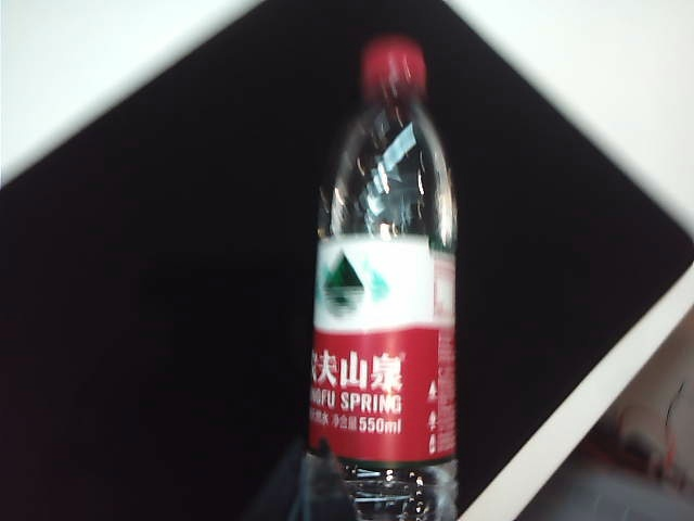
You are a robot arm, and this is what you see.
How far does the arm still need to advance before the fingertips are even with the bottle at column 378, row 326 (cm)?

10

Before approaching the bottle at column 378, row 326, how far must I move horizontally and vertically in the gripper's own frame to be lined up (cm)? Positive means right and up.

+2, -4

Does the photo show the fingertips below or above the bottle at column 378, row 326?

below

